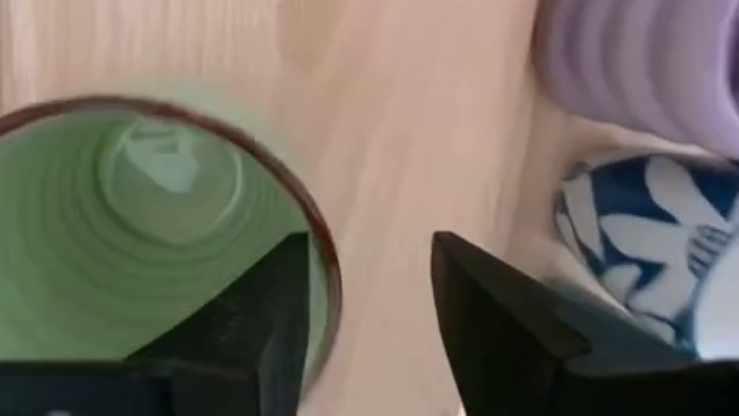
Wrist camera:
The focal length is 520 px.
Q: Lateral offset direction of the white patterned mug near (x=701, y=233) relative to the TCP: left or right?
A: right
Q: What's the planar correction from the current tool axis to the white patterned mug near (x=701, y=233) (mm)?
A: right by 134 mm; down by 40 mm
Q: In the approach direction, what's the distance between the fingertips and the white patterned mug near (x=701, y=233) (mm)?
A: 80 mm
